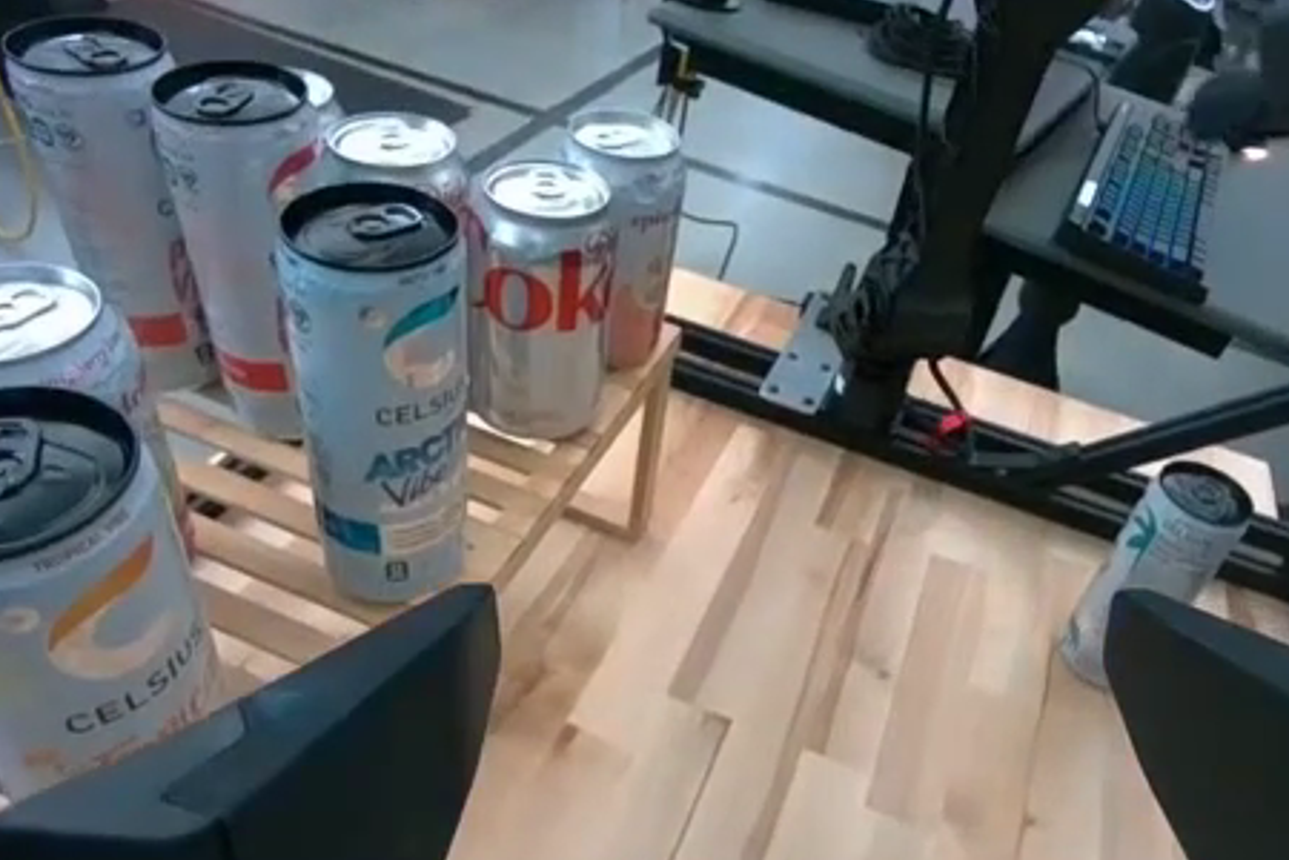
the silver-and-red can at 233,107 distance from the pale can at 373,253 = 11.7 cm
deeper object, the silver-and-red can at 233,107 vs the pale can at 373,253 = the silver-and-red can
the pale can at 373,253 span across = 5.3 cm
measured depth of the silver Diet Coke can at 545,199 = 39.0 cm
